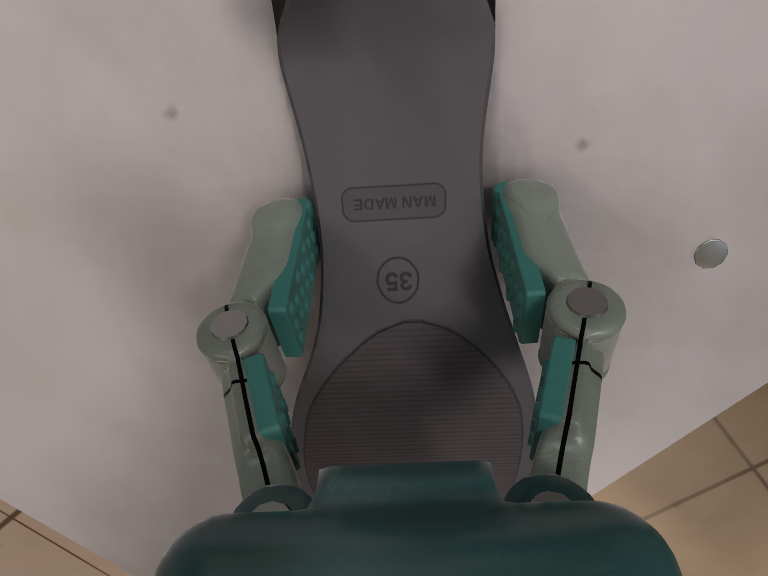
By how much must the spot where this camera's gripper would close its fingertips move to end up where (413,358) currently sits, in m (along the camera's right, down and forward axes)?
(0.002, 0.026, 0.003)

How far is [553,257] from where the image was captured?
0.328 ft

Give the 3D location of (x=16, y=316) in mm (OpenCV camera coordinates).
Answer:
(-101, 8, 148)

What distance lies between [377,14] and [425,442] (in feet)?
0.313

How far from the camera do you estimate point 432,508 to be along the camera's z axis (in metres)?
0.061

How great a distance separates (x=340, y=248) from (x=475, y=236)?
30 millimetres

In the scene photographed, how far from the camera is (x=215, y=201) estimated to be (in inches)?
5.14

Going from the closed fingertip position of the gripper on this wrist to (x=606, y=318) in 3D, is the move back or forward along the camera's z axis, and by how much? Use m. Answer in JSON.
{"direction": "back", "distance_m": 0.031}

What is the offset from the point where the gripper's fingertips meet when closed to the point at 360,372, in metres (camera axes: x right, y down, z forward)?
(-0.010, 0.029, 0.005)

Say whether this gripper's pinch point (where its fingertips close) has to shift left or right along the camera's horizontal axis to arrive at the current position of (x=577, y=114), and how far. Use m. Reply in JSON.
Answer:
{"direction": "right", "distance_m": 0.038}

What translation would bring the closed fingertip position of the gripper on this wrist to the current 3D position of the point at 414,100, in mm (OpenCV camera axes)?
(2, -29, -6)

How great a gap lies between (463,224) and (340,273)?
0.029 m

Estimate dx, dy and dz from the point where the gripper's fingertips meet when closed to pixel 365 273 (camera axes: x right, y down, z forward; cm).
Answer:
(-0.9, 0.7, 0.1)

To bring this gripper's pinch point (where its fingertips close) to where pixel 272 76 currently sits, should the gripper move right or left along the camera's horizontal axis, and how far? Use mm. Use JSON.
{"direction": "left", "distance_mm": 28}

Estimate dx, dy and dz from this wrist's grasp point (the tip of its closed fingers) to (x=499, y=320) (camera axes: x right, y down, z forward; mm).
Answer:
(21, 17, 1)

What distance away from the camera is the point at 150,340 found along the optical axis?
151 millimetres

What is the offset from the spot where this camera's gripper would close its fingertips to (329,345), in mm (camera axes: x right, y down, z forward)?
(-17, 23, 4)

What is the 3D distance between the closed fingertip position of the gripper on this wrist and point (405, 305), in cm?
1.4

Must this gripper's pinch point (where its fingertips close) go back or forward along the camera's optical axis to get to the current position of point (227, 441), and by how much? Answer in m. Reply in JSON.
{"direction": "forward", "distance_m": 0.048}

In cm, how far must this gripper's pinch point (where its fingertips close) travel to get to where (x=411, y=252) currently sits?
0.3
